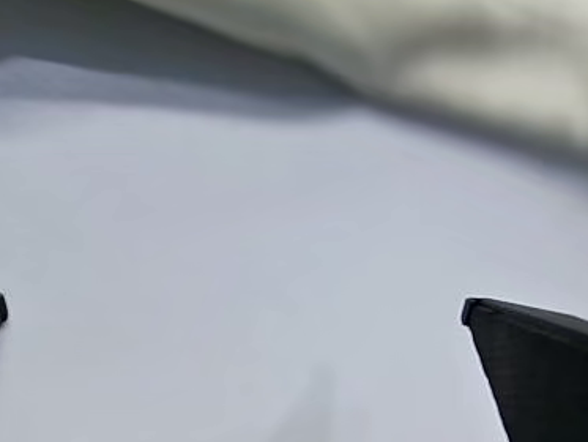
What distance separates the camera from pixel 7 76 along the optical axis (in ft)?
0.37

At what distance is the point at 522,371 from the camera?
84 millimetres

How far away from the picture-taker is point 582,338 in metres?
0.07

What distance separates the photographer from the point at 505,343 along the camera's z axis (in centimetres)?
9.0
